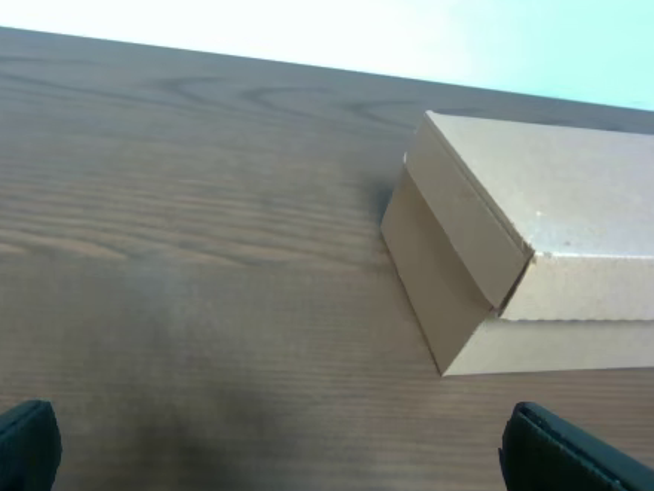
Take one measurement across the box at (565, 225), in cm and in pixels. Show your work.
Actual size ≈ 15.6 cm
Edges: (565, 128), (565, 368)
Size in the image = 368 − 128 = 240 px
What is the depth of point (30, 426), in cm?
8.6
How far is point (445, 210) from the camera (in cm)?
28.2
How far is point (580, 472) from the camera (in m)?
0.072
